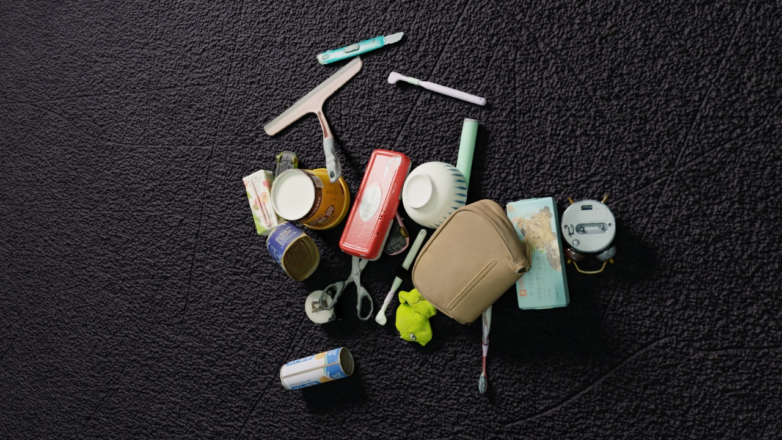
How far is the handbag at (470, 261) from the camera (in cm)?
90.4
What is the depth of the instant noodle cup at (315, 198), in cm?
104.2
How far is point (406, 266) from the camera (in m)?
1.003
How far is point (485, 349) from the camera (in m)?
0.940
